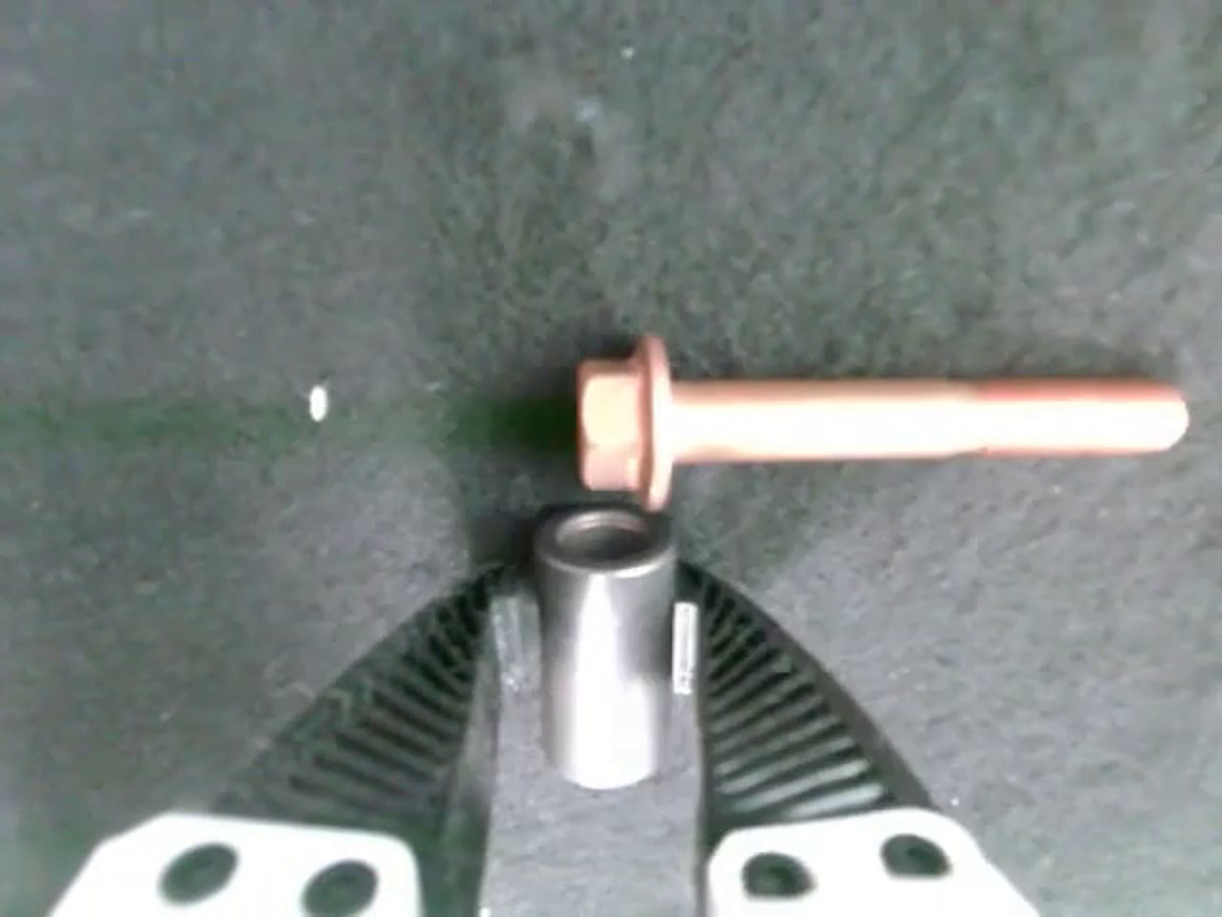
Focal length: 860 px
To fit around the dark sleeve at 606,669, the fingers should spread 1.9cm.
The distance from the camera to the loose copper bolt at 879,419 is 12.5cm.
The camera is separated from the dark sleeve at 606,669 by 12.1cm.
